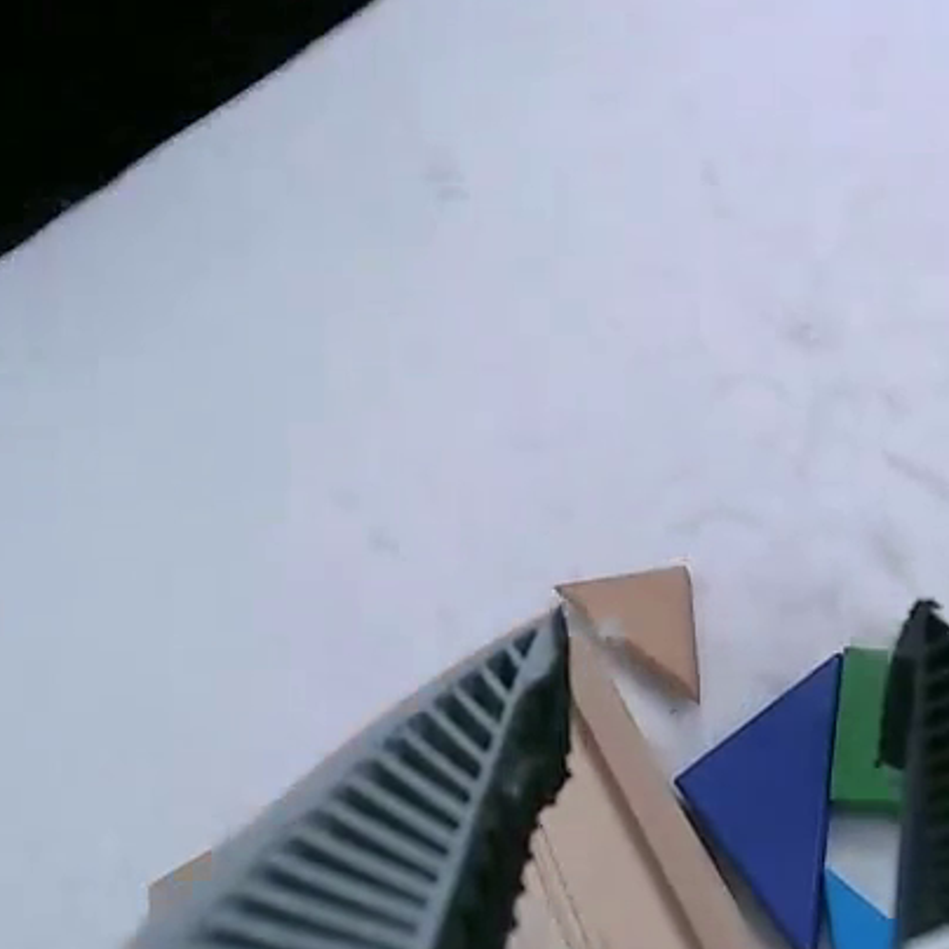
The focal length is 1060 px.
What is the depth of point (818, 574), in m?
0.27
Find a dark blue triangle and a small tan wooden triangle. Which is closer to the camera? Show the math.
Dark blue triangle: at (757, 790), depth: about 24.1 cm
Small tan wooden triangle: at (642, 611), depth: about 27.7 cm
Depths: 24.1 < 27.7
Answer: dark blue triangle
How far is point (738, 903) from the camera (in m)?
0.23
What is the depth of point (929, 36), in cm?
37.5
